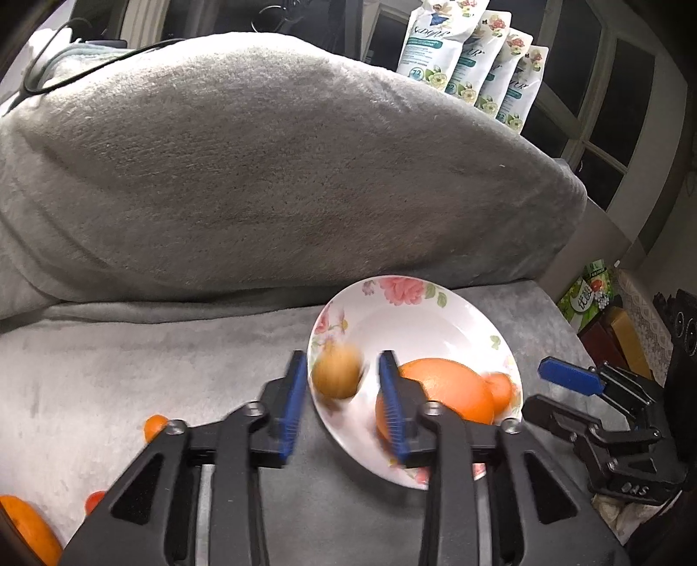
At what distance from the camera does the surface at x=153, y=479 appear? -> Approximately 4.6 centimeters.
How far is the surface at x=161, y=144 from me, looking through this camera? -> Roughly 9.8 centimeters from the viewpoint.
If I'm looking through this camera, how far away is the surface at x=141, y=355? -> 15.7 centimeters.
